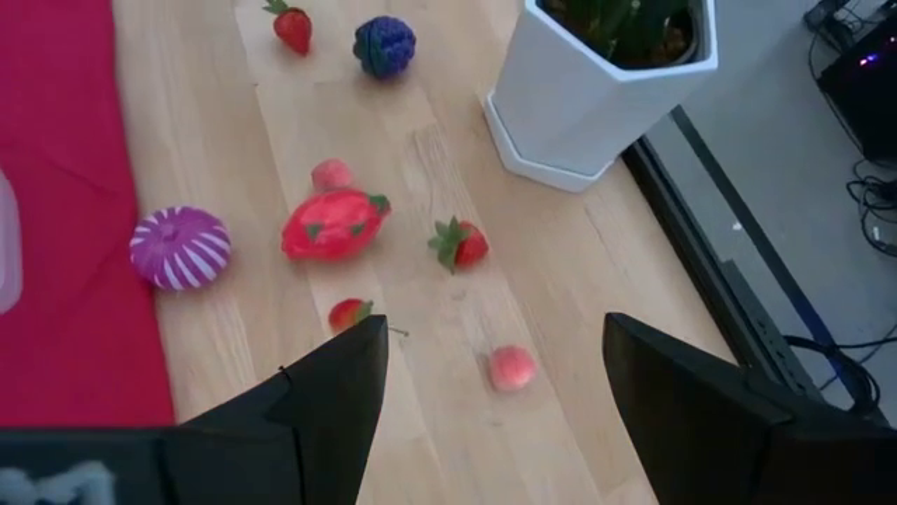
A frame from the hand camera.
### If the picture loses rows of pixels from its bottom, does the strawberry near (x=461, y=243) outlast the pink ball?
yes

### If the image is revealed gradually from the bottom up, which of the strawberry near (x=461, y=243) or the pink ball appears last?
the strawberry

